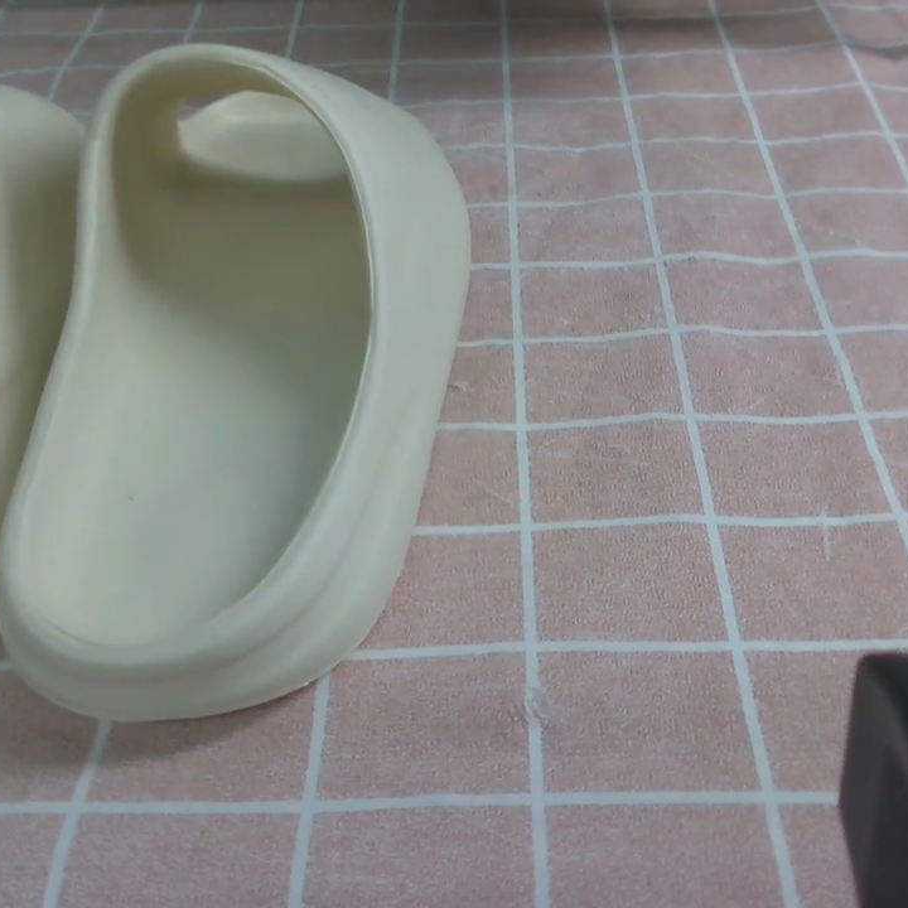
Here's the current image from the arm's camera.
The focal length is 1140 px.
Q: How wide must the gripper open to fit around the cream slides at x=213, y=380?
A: Around 0.100 m
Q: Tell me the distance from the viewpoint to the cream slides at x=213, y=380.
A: Around 0.321 m
